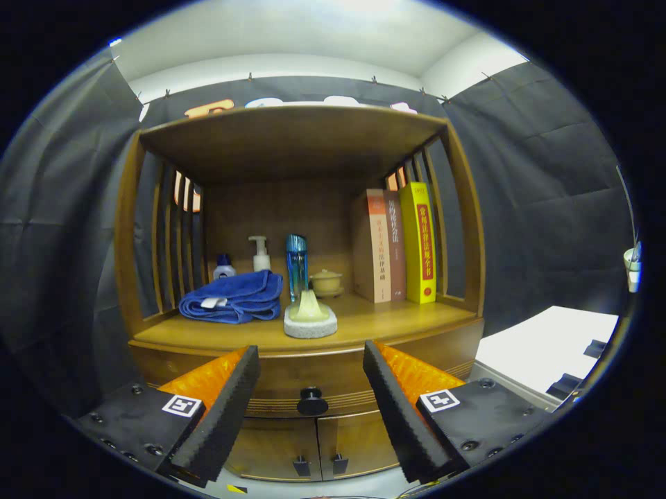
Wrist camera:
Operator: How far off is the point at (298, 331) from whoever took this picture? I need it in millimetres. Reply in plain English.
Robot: Along the camera's viewing axis, the point at (298, 331) is 306 mm out.
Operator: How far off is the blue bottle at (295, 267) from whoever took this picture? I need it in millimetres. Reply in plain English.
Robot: Along the camera's viewing axis, the blue bottle at (295, 267) is 622 mm out.
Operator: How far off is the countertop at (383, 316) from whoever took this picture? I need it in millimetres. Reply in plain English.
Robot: Along the camera's viewing axis, the countertop at (383, 316) is 398 mm out.
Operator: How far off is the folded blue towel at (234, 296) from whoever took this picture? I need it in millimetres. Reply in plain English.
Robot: Along the camera's viewing axis, the folded blue towel at (234, 296) is 392 mm out.
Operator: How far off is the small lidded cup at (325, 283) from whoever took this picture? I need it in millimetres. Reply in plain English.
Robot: Along the camera's viewing axis, the small lidded cup at (325, 283) is 594 mm out.
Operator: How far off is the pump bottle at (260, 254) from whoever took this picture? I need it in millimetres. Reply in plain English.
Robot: Along the camera's viewing axis, the pump bottle at (260, 254) is 620 mm out.
